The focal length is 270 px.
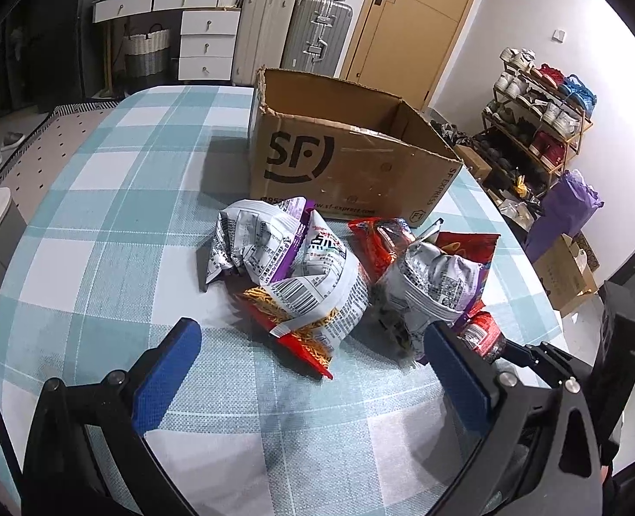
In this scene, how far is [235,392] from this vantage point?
0.155m

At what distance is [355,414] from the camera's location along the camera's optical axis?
0.165m

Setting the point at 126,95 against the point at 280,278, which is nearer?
the point at 280,278

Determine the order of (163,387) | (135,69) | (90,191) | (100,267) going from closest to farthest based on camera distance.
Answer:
(163,387) → (100,267) → (90,191) → (135,69)

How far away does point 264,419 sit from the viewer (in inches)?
5.86

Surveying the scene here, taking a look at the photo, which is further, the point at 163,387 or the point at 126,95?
the point at 126,95

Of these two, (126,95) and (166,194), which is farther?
(126,95)

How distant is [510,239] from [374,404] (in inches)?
14.53

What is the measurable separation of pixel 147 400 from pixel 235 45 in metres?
1.750

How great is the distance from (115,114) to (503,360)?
649 mm

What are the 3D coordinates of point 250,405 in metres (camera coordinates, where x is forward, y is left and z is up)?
(0.152, 0.043, -0.097)

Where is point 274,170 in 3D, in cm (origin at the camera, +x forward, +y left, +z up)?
(21.0, 3.5, 7.1)

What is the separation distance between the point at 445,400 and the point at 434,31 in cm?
262.4

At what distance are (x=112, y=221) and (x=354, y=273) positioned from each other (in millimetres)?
228

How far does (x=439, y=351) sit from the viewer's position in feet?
0.305

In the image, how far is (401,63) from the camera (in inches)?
71.10

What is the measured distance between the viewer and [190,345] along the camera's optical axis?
9.6cm

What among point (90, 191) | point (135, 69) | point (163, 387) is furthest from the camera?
point (135, 69)

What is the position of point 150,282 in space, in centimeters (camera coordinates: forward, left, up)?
(18.1, 13.1, -2.1)

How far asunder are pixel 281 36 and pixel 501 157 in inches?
60.37

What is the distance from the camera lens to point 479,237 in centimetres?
18.0

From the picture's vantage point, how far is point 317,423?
15.5 centimetres

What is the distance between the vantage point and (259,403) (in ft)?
0.508
